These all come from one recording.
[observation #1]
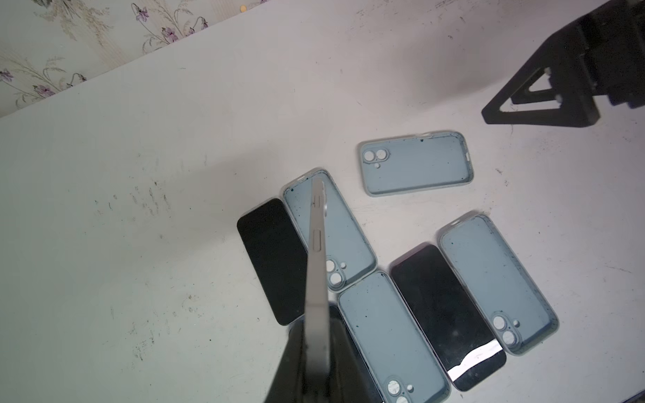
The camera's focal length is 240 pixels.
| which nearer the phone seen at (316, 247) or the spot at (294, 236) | phone seen at (316, 247) |
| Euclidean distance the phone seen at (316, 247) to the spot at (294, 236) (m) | 0.219 |
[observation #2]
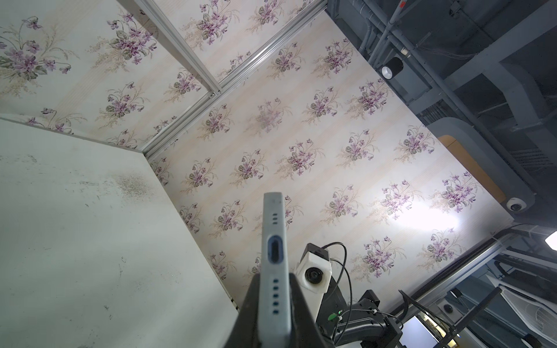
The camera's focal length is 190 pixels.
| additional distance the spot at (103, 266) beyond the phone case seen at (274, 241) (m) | 0.320 |
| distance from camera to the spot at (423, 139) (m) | 0.745 |
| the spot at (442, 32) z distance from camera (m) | 2.254 |
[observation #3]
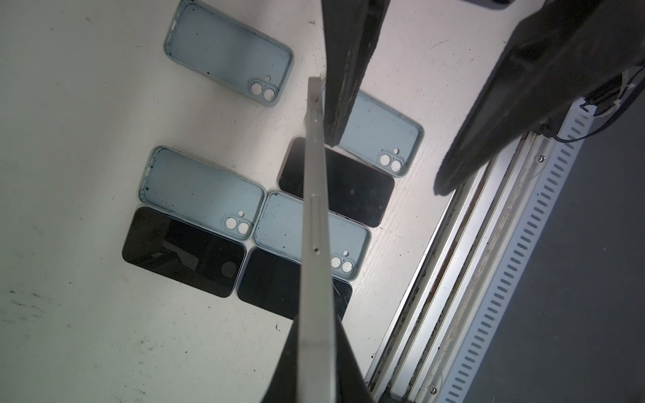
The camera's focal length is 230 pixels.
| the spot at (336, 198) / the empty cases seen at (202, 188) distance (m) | 0.174 |
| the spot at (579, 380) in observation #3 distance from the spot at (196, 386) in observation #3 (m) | 0.577 |
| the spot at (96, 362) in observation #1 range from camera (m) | 0.303 |
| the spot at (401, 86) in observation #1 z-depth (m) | 0.372 |
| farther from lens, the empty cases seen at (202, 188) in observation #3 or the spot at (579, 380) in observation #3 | spot at (579, 380) in observation #3 |
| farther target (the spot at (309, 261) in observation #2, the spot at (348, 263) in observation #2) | spot at (348, 263) in observation #2 |
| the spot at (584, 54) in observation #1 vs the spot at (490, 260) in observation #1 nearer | spot at (584, 54) in observation #1 |
